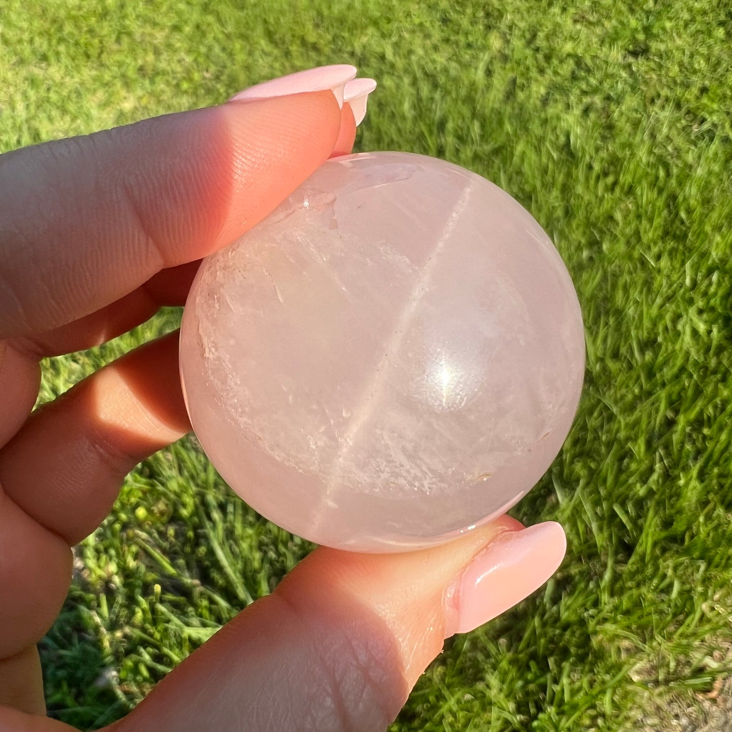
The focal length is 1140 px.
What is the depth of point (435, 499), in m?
0.14
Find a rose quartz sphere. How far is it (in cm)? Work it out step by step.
Position in the image: (383, 354)
Edge pixels: (213, 462), (552, 246)
Size in the image = sqrt((552 - 213)**2 + (462 - 246)**2) = 402 px
Actual size ~ 4.9 cm
Depth = focal length * actual size / size in the image = 1140 * 4.9 / 402 = 13.9 cm
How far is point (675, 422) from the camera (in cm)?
19.9
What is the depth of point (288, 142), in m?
0.15
